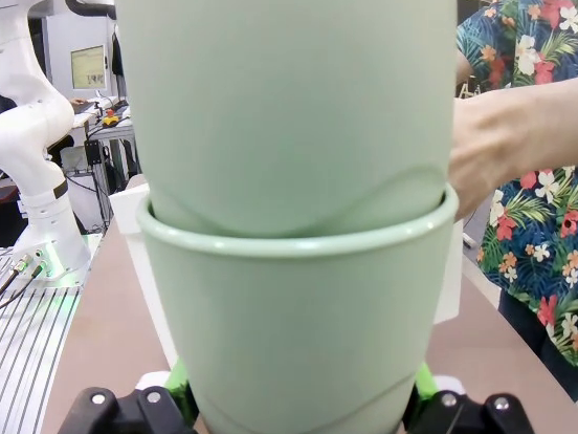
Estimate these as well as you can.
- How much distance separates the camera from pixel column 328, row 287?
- 6.9 cm
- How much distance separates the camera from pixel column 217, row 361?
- 8.2 cm
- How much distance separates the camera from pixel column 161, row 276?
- 8.1 cm
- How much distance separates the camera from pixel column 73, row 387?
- 36.0 cm
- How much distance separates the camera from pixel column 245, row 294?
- 7.0 cm
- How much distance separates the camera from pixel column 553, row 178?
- 48.0 cm
